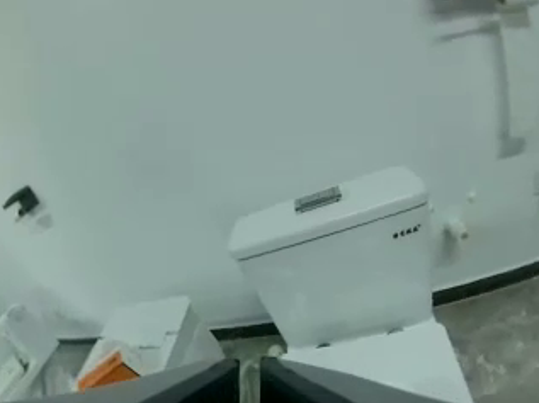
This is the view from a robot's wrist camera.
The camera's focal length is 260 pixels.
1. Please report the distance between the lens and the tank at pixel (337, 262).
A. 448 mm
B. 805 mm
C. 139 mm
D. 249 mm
A. 448 mm
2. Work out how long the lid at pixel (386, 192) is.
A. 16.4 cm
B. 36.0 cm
B. 36.0 cm
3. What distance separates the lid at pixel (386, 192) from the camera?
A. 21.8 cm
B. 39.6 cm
B. 39.6 cm
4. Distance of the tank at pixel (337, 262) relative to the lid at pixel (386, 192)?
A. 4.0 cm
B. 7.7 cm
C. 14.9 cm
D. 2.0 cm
C. 14.9 cm
